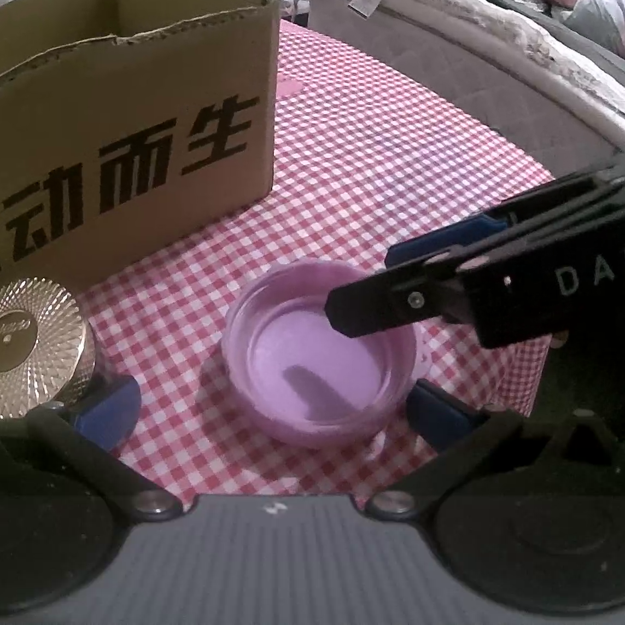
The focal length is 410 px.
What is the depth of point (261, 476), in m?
0.13
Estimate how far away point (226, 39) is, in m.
0.13
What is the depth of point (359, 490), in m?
0.13
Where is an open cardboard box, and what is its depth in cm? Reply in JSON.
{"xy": [63, 133], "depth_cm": 11.5}
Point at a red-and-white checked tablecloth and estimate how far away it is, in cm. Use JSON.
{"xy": [380, 176], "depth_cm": 22.9}
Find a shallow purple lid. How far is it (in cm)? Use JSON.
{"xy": [320, 357], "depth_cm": 15.3}
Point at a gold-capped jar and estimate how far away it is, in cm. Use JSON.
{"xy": [19, 346], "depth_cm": 11.2}
